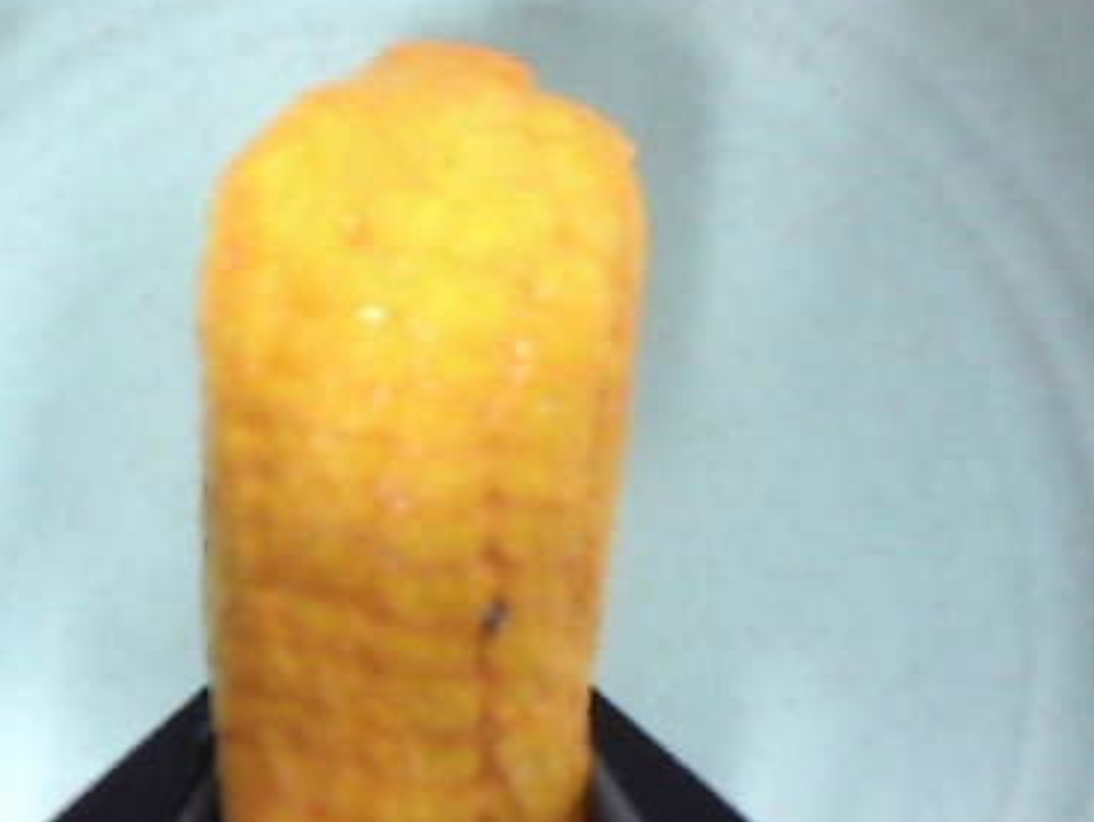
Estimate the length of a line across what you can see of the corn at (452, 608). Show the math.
Actual size ≈ 2.9 cm
Opposite edges: (209, 608), (597, 608)
Apparent size = 597 − 209 = 388 px
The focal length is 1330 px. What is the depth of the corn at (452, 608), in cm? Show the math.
Depth = focal length × actual size / apparent size = 1330 × 2.9 / 388 = 9.9 cm
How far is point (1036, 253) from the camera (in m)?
0.145
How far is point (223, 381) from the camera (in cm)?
9.6
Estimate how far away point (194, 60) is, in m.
0.145
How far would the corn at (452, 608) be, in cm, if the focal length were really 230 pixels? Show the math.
Depth = focal length × actual size / apparent size = 230 × 2.9 / 388 = 1.7 cm
